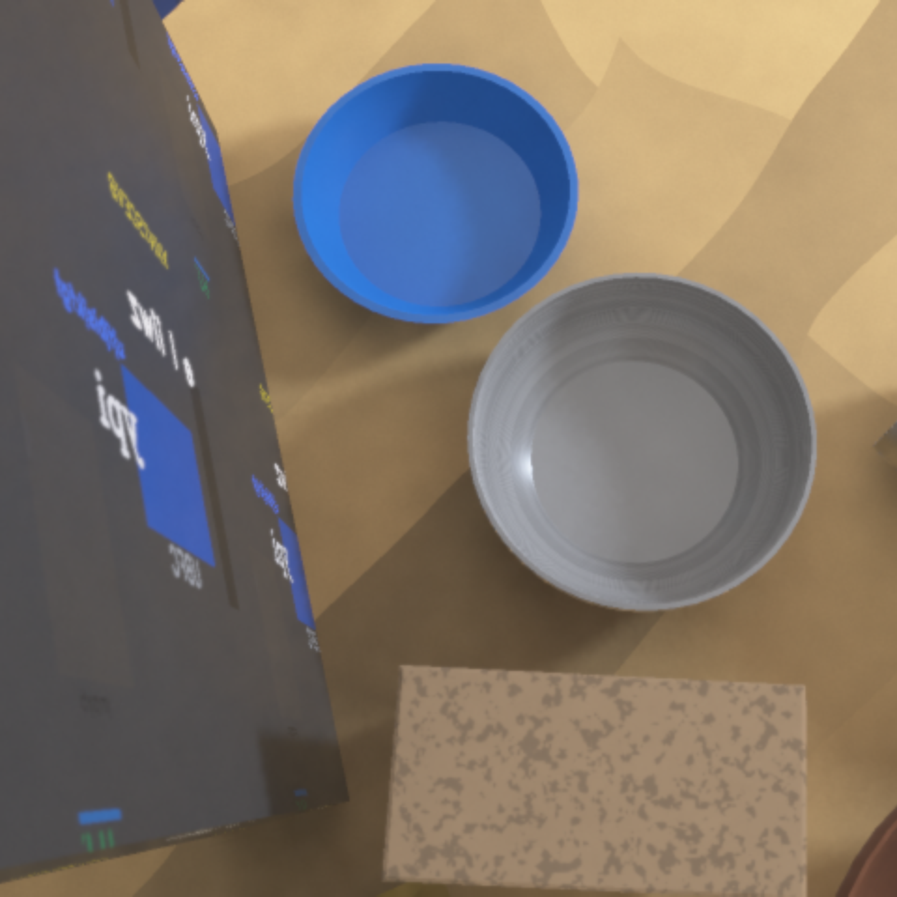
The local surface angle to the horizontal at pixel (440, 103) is 58°.
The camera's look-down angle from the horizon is 75°.
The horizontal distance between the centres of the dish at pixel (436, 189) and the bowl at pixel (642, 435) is 9.5 cm.
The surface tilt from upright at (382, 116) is 32°.
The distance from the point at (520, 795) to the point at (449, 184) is 20.5 cm.
